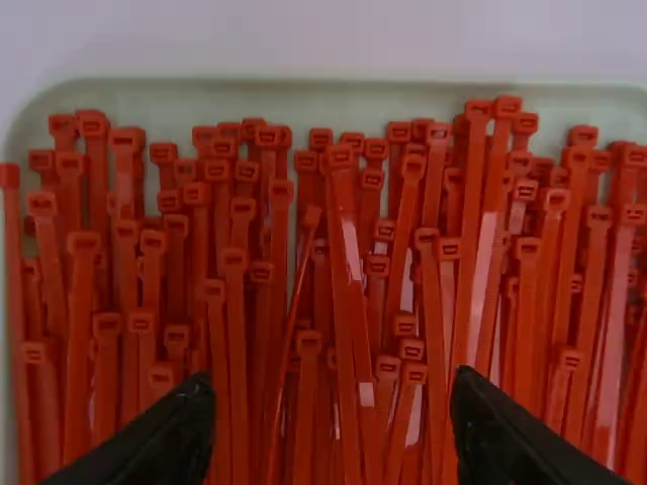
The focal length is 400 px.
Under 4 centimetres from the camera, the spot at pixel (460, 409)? no
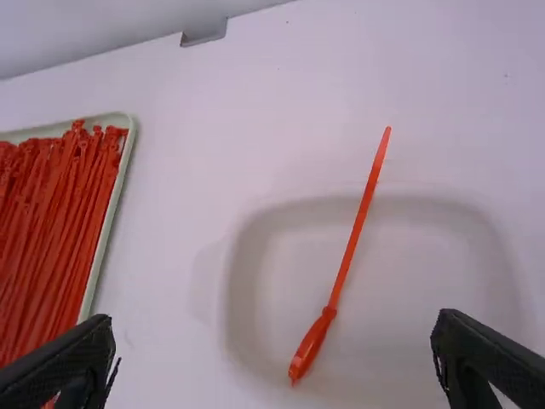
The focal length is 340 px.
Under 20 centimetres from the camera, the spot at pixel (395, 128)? no
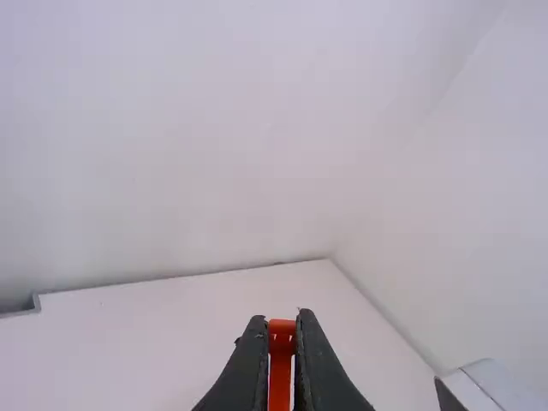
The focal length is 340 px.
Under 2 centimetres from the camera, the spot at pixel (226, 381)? no
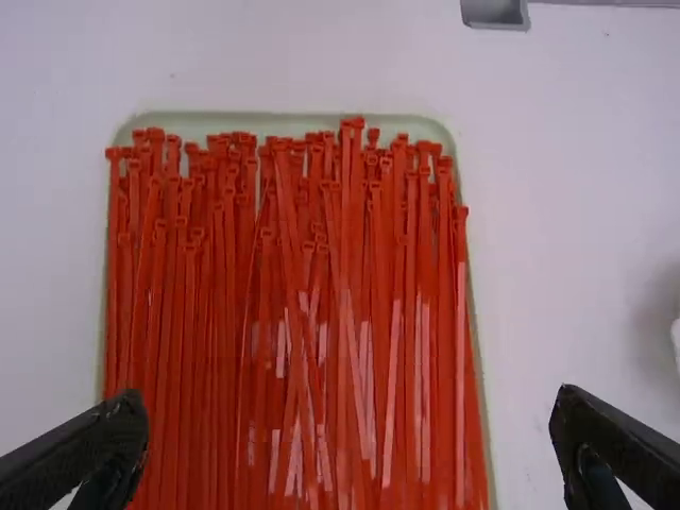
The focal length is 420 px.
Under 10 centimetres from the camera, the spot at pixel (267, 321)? no
